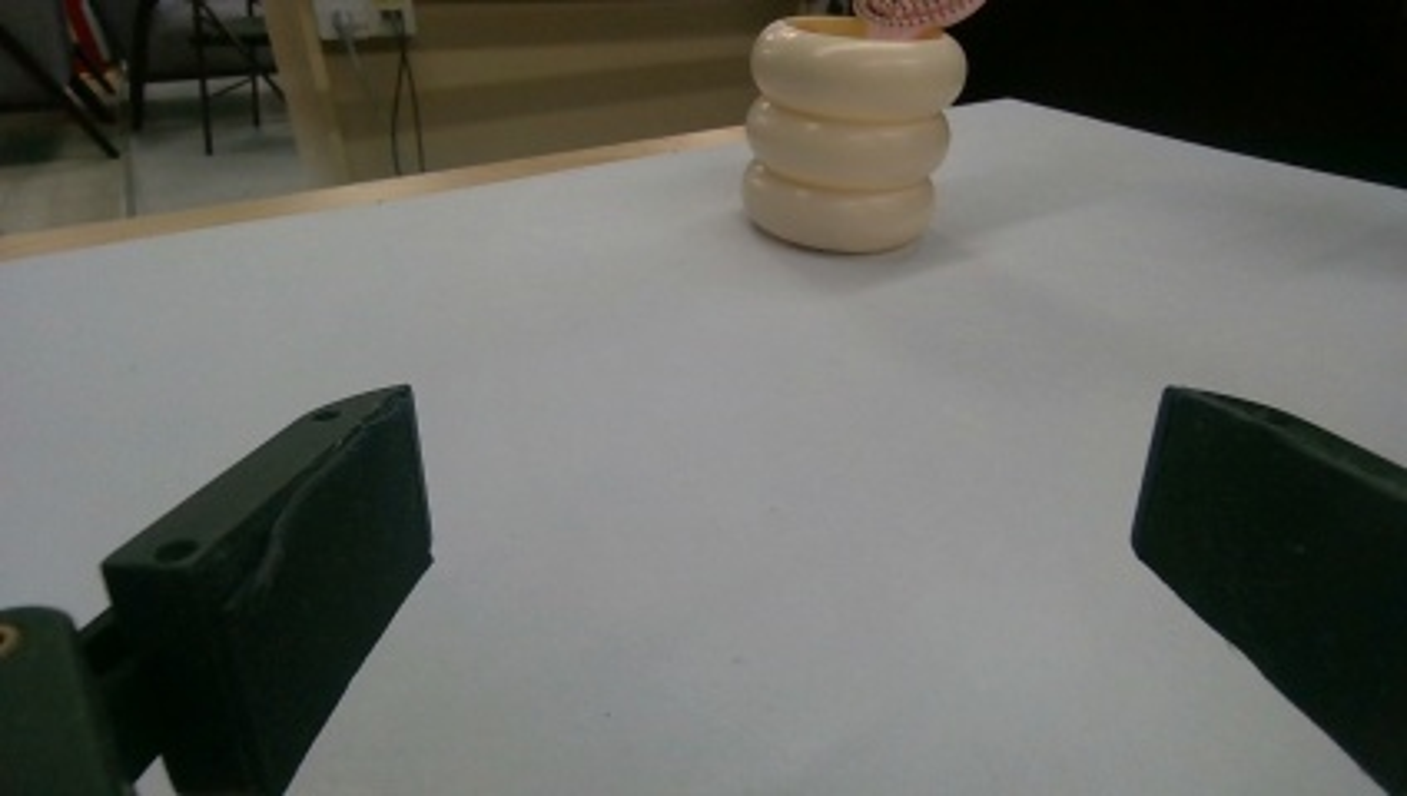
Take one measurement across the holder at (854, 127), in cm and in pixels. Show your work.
True size ≈ 9.7 cm
Edges: (747, 125), (948, 145)
Size in pixels = √((948 − 747)² + (145 − 125)²) = 202 px
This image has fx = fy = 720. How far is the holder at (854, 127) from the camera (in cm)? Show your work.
Distance from the camera = focal length × true size ÷ size in pixels = 720 × 9.7 ÷ 202 = 34.6 cm
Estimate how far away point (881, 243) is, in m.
0.357
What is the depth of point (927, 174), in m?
0.346
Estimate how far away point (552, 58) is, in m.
1.537
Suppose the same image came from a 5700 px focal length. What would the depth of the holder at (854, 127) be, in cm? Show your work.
Distance from the camera = focal length × true size ÷ size in pixels = 5700 × 9.7 ÷ 202 = 273.7 cm
